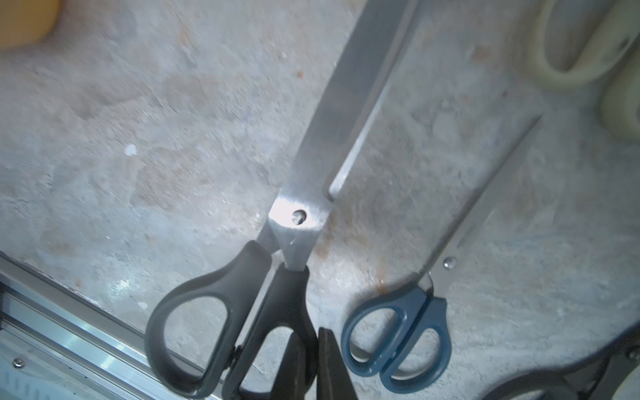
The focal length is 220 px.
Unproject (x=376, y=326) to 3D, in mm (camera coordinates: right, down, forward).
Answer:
(43, 75, 151)

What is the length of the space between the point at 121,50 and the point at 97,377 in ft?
0.83

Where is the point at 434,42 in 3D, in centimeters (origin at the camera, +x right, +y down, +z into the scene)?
(5.9, -7.4, 10.9)

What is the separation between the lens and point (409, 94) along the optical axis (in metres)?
0.12

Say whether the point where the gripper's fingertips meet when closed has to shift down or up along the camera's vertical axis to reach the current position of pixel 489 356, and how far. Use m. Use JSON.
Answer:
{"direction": "down", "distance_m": 0.039}

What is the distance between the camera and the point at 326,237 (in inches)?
5.55

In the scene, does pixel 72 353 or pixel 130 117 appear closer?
pixel 130 117

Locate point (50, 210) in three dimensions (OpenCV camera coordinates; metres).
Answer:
(-0.196, 0.002, 0.167)

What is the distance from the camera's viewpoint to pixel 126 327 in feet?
0.60

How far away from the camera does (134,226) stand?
160 mm

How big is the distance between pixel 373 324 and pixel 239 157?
134mm

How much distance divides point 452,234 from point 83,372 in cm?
32.2

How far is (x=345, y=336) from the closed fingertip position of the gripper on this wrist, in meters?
0.06

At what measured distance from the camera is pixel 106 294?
180mm

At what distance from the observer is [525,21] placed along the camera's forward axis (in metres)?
0.10

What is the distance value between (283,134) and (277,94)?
2.0 centimetres

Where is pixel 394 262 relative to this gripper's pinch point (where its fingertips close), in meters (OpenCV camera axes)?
(0.050, -0.018, 0.044)

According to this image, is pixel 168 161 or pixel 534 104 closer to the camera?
pixel 534 104

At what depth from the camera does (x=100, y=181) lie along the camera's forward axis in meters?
0.15

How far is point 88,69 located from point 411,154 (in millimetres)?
198

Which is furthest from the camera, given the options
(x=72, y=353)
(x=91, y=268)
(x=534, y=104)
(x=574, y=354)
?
(x=72, y=353)

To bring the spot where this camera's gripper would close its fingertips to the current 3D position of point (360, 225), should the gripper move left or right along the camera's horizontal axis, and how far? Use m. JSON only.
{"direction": "right", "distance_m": 0.028}

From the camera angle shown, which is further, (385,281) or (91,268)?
(91,268)

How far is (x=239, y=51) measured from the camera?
0.12 meters

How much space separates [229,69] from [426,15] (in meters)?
0.10

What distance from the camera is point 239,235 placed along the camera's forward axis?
0.15 m

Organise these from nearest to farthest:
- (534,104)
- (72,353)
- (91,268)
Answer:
1. (534,104)
2. (91,268)
3. (72,353)
